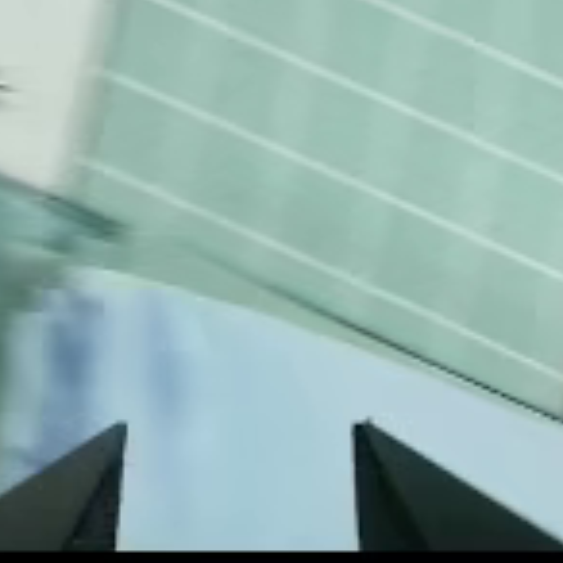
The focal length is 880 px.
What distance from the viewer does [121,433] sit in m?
0.193

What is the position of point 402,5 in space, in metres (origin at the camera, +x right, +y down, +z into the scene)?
(0.073, -0.165, 0.534)

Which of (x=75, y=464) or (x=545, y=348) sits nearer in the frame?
(x=75, y=464)

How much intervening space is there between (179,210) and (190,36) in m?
0.104

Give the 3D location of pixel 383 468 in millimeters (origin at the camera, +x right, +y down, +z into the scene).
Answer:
(19, 36, 170)

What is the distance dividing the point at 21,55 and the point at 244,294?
0.189 meters

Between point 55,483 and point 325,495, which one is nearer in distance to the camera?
point 55,483

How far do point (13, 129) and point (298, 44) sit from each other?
174 mm

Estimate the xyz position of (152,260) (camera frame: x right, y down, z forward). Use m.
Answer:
(-0.074, -0.012, 0.501)

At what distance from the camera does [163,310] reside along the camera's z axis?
18.69 inches

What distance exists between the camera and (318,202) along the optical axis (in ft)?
1.682

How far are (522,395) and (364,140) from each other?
0.565ft

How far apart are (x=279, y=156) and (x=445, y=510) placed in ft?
1.256

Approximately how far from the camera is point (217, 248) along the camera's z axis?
50.5 centimetres

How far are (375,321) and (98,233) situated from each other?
0.166 m

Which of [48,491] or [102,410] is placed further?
[102,410]

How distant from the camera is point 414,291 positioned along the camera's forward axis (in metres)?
0.514

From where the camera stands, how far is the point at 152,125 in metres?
0.507

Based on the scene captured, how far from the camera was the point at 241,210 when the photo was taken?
507 mm

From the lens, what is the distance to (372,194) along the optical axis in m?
0.516

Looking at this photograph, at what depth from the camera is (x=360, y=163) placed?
51.8cm
